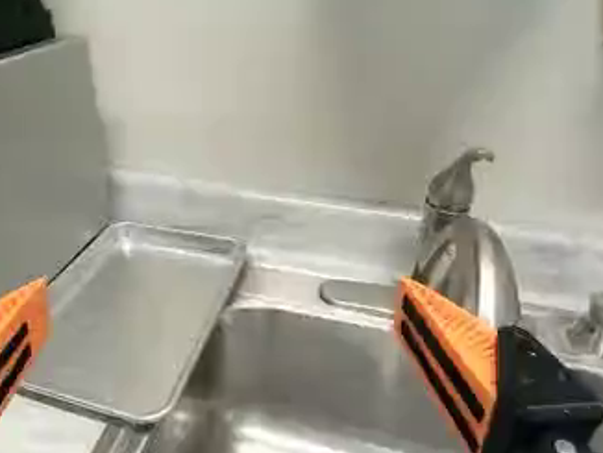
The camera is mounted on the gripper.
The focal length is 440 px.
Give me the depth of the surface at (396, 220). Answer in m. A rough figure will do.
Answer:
0.62
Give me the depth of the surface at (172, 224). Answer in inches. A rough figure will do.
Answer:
26
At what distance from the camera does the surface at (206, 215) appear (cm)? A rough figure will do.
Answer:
65
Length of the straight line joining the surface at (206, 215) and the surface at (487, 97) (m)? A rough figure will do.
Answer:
0.40
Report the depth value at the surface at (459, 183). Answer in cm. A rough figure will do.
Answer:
49
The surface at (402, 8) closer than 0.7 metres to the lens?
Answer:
yes
